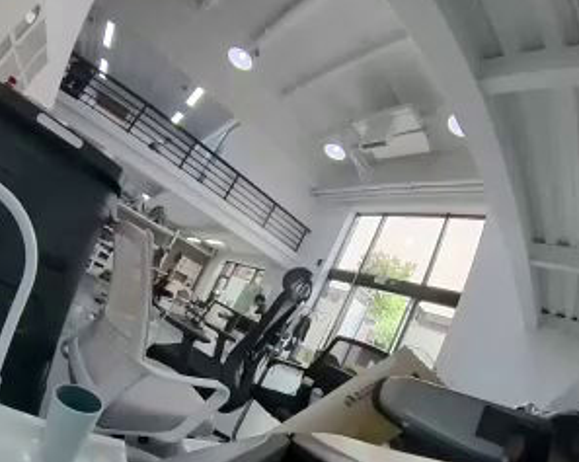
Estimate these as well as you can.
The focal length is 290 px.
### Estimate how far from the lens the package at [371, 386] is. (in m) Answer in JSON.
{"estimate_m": 0.154}

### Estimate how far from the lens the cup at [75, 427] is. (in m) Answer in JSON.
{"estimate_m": 0.303}

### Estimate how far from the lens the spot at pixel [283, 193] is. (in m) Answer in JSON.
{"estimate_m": 7.075}

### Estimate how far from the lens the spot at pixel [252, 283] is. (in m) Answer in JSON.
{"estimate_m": 6.467}

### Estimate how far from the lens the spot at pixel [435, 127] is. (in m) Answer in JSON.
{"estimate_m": 4.898}

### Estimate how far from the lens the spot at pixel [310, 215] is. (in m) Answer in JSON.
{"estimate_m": 7.493}

